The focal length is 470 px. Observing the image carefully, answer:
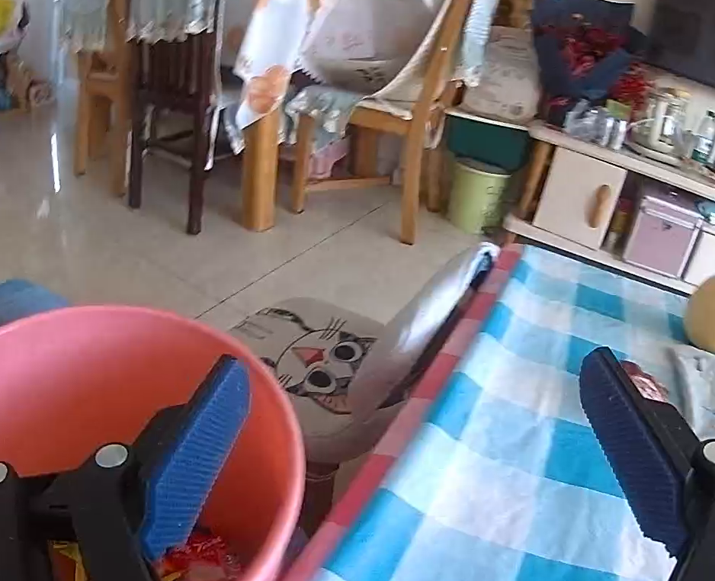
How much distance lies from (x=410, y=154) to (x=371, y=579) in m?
1.329

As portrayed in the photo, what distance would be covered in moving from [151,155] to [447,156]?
1.334 metres

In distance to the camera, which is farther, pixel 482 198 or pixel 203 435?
pixel 482 198

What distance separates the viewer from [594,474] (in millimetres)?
251

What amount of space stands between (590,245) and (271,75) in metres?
1.147

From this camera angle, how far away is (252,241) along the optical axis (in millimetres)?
1425

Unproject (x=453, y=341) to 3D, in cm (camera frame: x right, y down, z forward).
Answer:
(7.6, 4.2, 36.8)

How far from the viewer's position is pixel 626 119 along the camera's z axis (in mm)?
1304

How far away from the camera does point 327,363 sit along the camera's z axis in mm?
610

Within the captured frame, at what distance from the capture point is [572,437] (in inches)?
11.03

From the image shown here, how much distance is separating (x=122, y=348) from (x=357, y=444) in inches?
11.75

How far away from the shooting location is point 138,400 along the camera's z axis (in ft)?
0.905

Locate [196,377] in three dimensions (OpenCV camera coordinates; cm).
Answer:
(-9.5, 5.2, 26.1)

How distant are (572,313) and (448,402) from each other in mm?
201

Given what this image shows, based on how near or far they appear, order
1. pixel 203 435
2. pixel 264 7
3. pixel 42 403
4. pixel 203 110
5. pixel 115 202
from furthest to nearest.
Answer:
1. pixel 115 202
2. pixel 203 110
3. pixel 264 7
4. pixel 42 403
5. pixel 203 435

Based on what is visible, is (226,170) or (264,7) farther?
(226,170)

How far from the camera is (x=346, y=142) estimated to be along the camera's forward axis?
6.457 ft

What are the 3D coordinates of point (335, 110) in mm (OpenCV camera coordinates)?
(-76, -560, 1387)

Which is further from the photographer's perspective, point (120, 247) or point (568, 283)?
point (120, 247)

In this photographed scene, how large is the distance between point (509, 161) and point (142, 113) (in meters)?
1.269

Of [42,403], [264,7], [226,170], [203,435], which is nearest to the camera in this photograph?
[203,435]

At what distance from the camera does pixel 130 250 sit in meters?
1.294

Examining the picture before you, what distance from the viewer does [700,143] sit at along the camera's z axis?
49.76 inches
